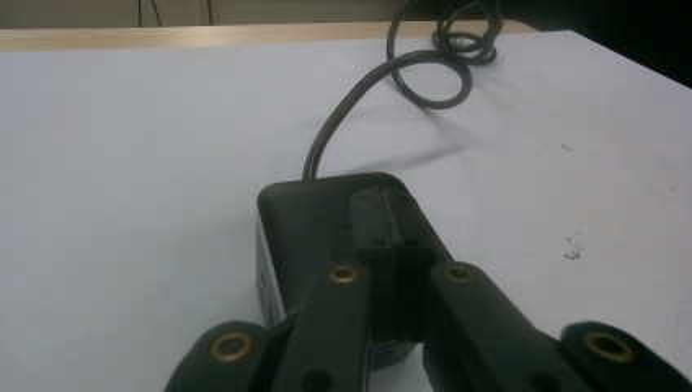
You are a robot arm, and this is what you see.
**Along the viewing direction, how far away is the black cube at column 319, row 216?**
About 12.3 cm.

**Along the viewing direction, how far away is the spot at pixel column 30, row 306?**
About 14.2 cm.

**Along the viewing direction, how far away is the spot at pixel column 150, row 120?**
About 23.5 cm.

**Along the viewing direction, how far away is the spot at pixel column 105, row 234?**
About 17.0 cm.

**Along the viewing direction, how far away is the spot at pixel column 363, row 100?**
About 29.8 cm.

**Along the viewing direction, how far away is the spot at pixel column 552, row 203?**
About 24.5 cm.

